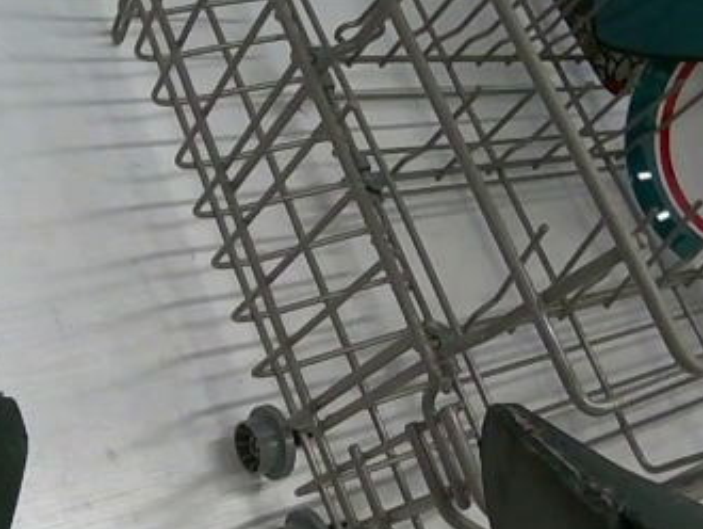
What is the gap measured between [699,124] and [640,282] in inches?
16.01

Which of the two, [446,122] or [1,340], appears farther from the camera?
[1,340]

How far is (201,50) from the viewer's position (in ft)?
1.514

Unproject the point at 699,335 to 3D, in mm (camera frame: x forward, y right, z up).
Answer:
(586, 235, -49)

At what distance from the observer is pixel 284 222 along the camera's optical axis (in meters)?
0.477

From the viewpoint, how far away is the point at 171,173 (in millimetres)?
468

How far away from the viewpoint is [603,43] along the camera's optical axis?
1.961 feet

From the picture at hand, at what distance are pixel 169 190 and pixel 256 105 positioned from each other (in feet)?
0.271

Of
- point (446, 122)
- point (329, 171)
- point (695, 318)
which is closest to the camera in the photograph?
point (446, 122)

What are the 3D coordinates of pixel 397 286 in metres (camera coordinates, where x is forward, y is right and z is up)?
(0.293, 0.015, -0.008)

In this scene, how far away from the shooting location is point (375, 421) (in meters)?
0.407

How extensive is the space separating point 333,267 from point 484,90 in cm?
21.3

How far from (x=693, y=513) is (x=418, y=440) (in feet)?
0.649

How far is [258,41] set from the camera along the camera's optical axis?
1.547 feet

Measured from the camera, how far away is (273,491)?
1.329 ft

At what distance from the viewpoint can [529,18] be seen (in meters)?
0.670

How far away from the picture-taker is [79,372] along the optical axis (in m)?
0.385

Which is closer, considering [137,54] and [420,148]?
[137,54]

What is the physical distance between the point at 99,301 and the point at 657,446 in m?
0.369

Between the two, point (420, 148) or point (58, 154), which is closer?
point (58, 154)

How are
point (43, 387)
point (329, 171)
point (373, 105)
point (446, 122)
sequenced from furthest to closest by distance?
point (373, 105), point (329, 171), point (43, 387), point (446, 122)

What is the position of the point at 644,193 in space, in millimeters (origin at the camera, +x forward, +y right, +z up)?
(618, 206, 50)

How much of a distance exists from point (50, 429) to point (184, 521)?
7.5 centimetres
